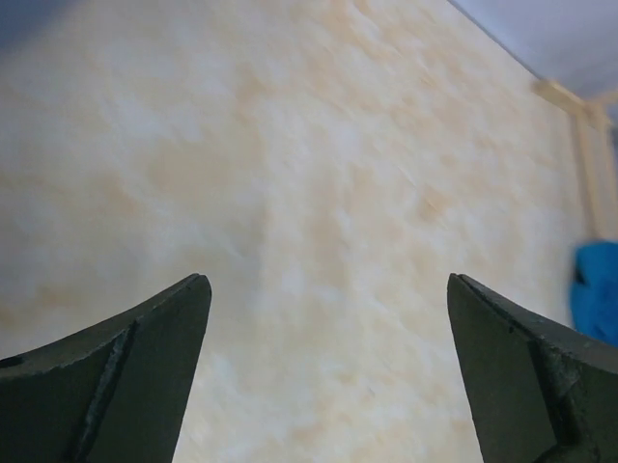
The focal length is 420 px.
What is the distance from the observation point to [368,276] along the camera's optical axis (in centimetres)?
31.8

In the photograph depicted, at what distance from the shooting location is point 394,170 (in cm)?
35.6

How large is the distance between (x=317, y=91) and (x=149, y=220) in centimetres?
16.3

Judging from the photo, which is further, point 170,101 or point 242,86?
point 242,86

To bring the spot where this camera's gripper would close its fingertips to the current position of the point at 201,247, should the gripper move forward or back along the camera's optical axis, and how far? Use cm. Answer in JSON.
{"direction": "forward", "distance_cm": 9.1}

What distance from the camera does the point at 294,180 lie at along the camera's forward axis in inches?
11.35

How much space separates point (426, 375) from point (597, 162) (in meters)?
0.509

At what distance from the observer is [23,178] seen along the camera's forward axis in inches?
7.64

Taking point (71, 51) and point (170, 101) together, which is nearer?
point (71, 51)

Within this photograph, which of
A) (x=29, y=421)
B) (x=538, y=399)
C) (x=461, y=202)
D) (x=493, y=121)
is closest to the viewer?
(x=29, y=421)

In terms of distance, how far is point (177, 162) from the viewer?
0.240 meters

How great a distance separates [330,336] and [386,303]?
62 millimetres

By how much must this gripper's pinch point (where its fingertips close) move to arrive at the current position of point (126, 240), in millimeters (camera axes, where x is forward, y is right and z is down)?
(67, -99, -15)

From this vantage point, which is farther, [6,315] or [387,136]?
[387,136]

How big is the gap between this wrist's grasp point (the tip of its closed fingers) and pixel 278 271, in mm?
123

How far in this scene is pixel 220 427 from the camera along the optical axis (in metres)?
0.230

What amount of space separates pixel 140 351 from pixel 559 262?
57.3 cm

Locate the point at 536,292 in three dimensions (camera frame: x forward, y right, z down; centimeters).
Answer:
(48.1, 27.0, 7.3)

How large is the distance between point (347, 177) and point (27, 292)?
8.43 inches

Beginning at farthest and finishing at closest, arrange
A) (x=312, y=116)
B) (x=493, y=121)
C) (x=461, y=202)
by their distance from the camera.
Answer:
1. (x=493, y=121)
2. (x=461, y=202)
3. (x=312, y=116)

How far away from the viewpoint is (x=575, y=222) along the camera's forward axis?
591 mm

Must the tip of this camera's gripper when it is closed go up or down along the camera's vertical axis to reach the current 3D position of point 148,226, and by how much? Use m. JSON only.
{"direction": "up", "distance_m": 0.022}

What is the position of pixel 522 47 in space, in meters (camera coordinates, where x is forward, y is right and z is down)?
(0.575, 0.304, -0.262)

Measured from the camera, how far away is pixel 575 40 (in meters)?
0.566

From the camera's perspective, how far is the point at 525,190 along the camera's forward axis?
506 millimetres

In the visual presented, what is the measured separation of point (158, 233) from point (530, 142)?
504mm

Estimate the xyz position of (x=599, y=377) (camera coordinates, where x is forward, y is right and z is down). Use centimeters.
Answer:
(6.5, 4.7, 2.4)
